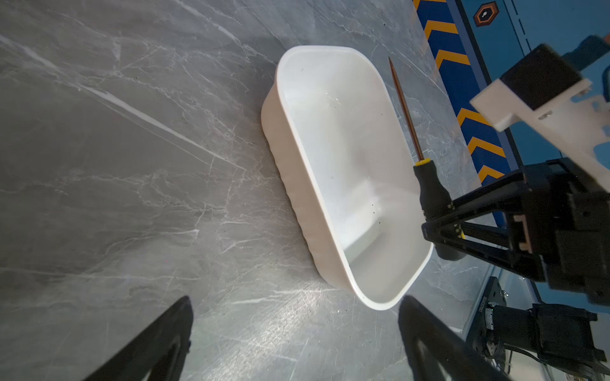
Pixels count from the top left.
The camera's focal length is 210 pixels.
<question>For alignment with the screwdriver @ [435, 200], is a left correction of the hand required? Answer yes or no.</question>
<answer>No.</answer>
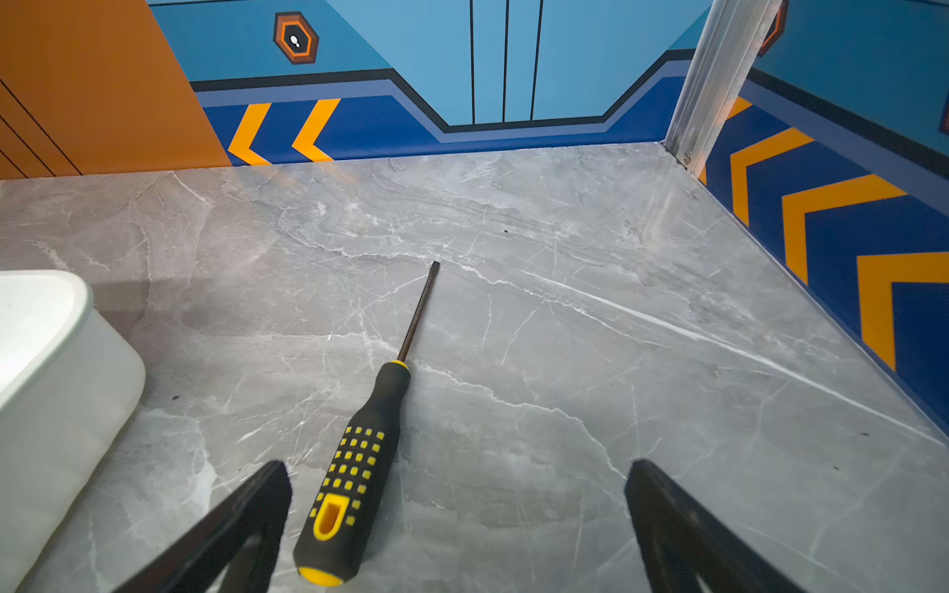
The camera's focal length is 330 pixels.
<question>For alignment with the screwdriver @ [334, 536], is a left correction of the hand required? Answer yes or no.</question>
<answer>Yes.</answer>
